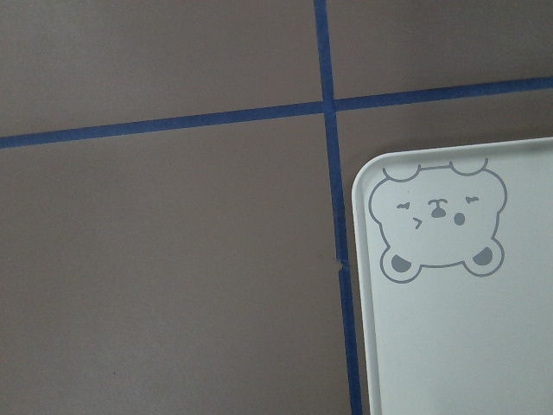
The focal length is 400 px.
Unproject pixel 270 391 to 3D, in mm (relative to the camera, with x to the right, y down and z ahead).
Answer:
(-6, 162, 359)

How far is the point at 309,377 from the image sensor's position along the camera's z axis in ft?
1.17

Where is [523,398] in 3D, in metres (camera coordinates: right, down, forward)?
(0.211, 0.161, 0.342)

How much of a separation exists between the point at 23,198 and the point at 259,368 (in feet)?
0.86

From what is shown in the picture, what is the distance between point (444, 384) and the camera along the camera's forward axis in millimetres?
346

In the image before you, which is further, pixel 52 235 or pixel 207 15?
pixel 52 235

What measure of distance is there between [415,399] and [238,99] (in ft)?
0.99

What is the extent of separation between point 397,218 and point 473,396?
0.549 ft

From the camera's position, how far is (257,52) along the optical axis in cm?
34.0

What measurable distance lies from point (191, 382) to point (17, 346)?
0.548 feet

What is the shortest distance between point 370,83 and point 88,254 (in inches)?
11.36

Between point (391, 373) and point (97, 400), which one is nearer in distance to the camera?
point (391, 373)

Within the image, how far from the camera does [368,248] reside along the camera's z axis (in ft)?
1.12

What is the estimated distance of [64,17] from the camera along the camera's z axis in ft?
1.15

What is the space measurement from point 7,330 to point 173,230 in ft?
0.61

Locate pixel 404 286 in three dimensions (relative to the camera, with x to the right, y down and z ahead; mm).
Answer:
(109, 66, 343)

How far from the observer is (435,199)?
1.105 ft

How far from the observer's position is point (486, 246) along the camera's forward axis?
33.7cm

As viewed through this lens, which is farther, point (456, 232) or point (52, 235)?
point (52, 235)

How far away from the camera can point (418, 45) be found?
331 millimetres

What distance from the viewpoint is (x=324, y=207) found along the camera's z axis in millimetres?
345
